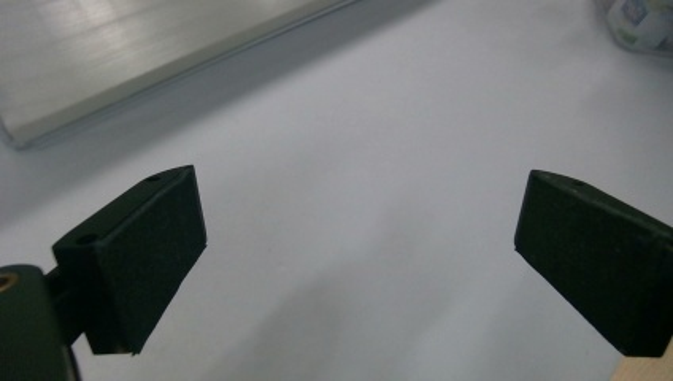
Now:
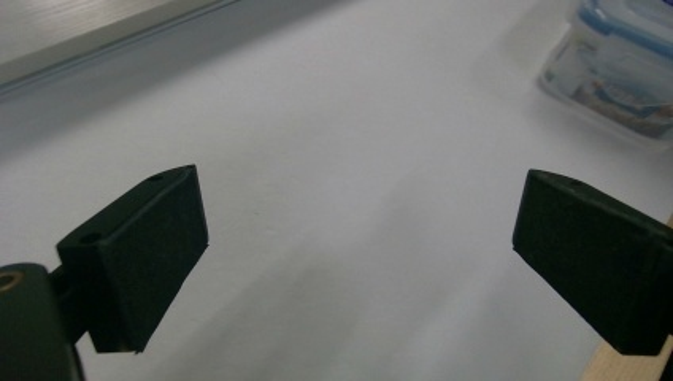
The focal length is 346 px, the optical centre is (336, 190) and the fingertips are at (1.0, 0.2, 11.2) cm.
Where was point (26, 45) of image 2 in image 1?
[66, 98]
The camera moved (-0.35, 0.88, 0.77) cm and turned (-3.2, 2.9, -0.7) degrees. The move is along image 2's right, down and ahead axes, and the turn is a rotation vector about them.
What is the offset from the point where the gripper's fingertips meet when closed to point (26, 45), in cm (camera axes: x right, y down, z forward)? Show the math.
In image 1: (66, 98)
Lens distortion: small
With the camera's turn undone = (66, 98) rotated by (3.2, -2.9, 0.7) degrees = (33, 69)
Shift in y = 69 - 45 = 24 px
Pixels from centre = 69 - 190 = -121 px
Depth = (focal length * move down - pixels from centre * move ahead) / shift = (346 * 0.88 - (-121) * 0.77) / 24 = (304.48 - (-93.17)) / 24 = 397.65 / 24 = 16.6 cm
Right of the camera = (x - centre x) * depth / focal length = (26 - 336) * 16.6 / 346 = -14.9 cm
Down from the camera = (y - centre y) * depth / focal length = (45 - 190) * 16.6 / 346 = -7.0 cm
From the fingertips = (right, down, depth) - fingertips = (-14.9, -7.0, 16.6) - (1.0, 0.2, 11.2) = (-15.9, -7.2, 5.4) cm
Between the fingers? no
